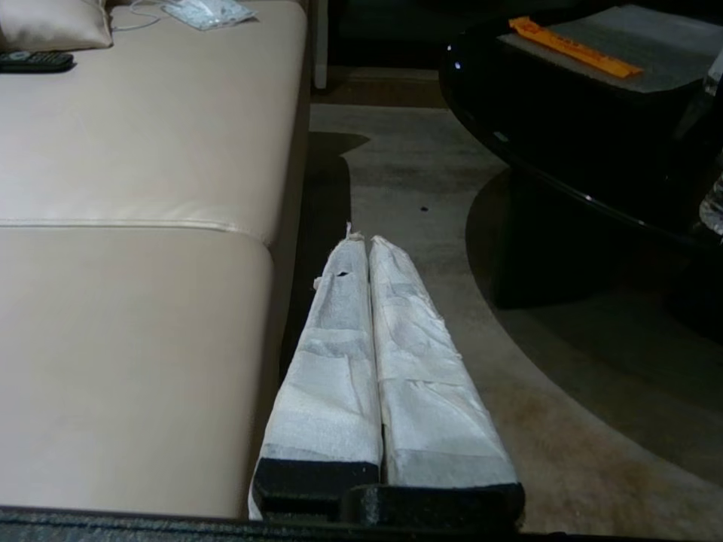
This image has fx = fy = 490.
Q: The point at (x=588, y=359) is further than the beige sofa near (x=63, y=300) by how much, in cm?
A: 55.9
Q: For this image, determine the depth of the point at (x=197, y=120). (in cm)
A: 66.3
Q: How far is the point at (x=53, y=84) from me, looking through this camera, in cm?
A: 71.7
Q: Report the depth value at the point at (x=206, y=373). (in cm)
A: 36.3
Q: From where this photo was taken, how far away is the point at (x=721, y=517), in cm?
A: 75.7
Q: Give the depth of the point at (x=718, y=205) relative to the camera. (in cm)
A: 53.3
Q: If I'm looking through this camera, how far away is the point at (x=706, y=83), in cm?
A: 84.5
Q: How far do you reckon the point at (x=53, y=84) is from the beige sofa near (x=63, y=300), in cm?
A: 49.8
